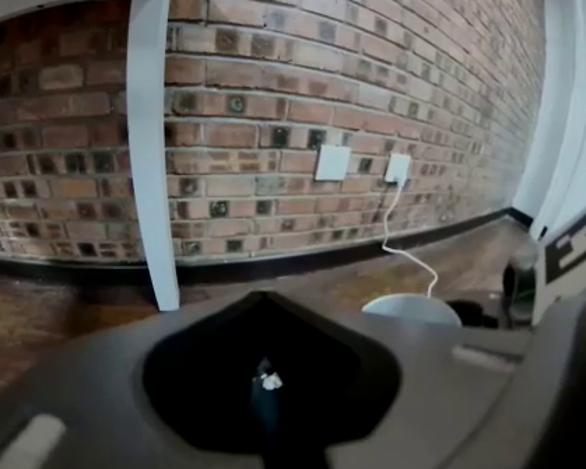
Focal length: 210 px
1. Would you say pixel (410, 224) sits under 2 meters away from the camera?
Yep.
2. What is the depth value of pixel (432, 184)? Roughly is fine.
About 0.73 meters.
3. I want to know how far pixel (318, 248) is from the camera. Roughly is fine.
About 0.65 meters.
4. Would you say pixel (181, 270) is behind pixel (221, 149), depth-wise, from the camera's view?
Yep.
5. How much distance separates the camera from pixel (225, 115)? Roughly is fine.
About 0.34 meters.
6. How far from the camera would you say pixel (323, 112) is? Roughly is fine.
About 0.42 meters.
